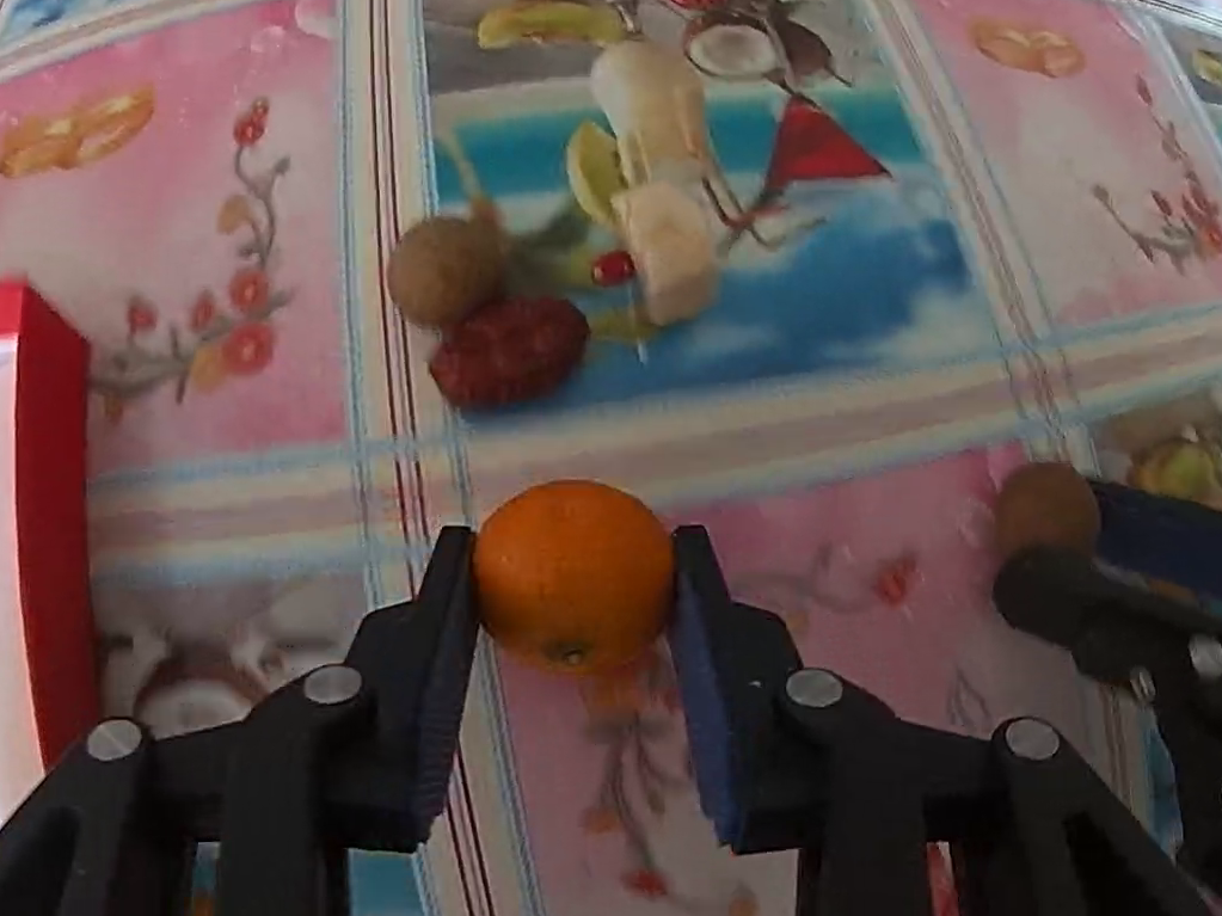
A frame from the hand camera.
[request] Can you tell me whether the brown round fruit located at (446, 265) or the orange located at (572, 561) is smaller in real life?
[reply] The brown round fruit.
[request] Relative to the brown round fruit located at (446, 265), is the orange located at (572, 561) up or down in the image?
[reply] Down.
